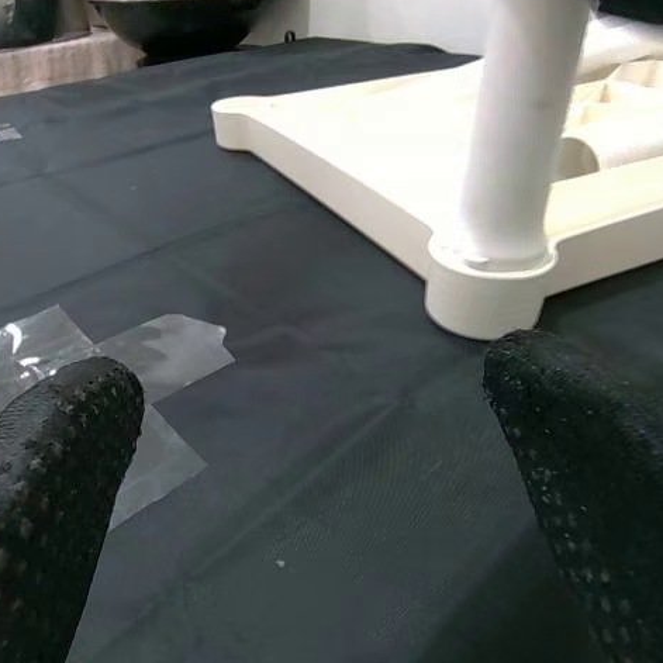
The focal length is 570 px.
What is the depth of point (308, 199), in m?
0.410
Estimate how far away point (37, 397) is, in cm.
7.9
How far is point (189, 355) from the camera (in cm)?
26.6
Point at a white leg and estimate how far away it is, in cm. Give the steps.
Location: (534, 42)
Edge pixels: (476, 118), (560, 132)
Size in the image = sqrt((560 - 476)^2 + (132 - 118)^2) = 85 px
Real size ≈ 3.2 cm
Distance = focal length * real size / size in the image = 570 * 3.2 / 85 = 21.5 cm
